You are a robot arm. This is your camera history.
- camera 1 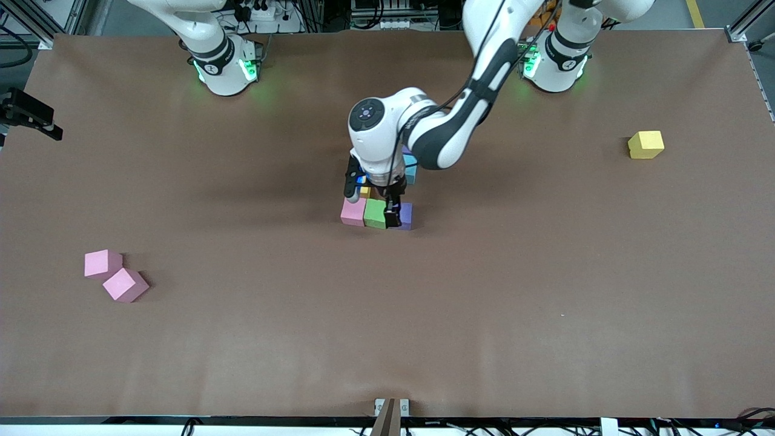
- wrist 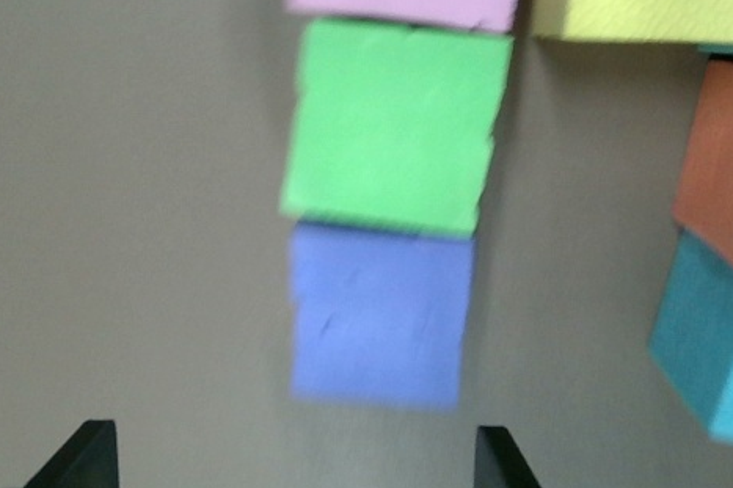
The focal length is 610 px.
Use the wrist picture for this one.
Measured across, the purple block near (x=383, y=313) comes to 55 millimeters.
